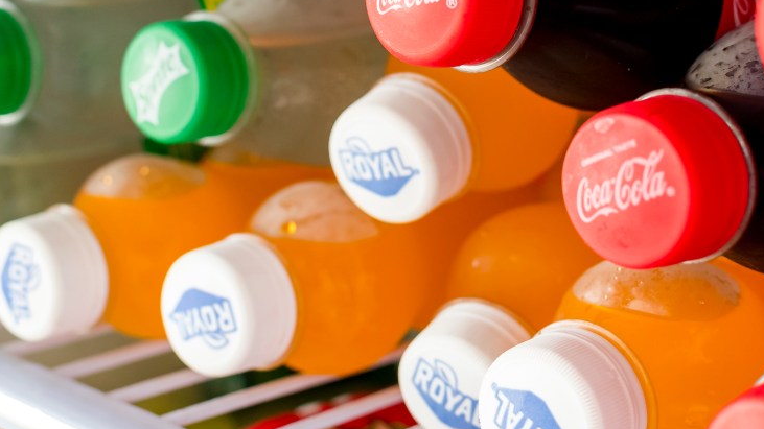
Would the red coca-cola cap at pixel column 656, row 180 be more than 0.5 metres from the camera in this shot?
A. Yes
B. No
B
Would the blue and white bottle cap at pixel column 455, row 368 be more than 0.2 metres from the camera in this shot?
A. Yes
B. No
A
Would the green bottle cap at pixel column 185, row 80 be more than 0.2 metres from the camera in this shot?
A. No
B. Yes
B
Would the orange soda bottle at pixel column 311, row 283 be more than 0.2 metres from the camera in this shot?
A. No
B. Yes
B
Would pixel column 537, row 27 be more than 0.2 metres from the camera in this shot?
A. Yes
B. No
A
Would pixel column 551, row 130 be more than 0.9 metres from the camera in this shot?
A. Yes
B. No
B
